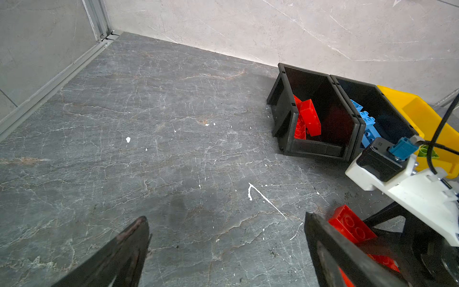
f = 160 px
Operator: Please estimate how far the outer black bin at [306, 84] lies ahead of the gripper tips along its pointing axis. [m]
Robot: 0.309 meters.
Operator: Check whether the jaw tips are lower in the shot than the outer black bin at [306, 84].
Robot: Yes.
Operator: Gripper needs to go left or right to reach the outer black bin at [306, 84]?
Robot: Right.
